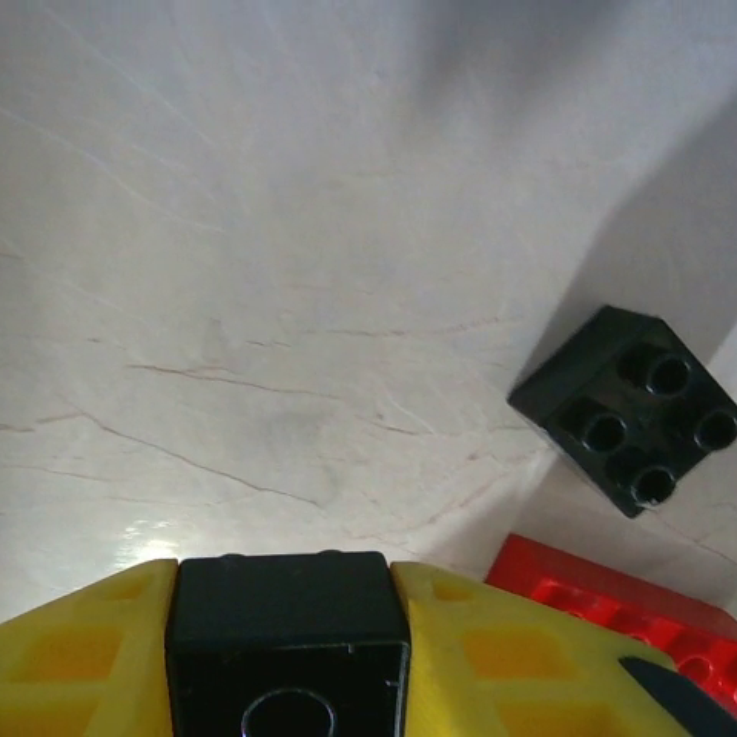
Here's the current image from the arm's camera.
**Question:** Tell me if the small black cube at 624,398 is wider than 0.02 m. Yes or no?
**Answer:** Yes

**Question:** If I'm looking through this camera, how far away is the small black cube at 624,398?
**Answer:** 12.0 cm

